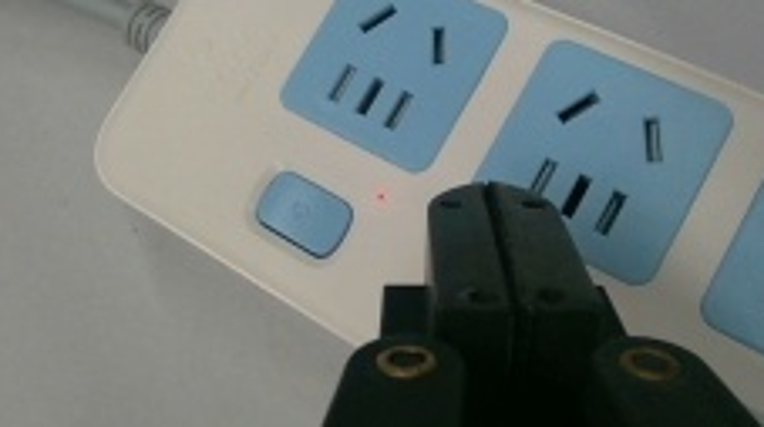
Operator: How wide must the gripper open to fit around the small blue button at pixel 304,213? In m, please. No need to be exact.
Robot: 0.01 m
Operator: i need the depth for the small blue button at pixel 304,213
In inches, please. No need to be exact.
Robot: 5 in
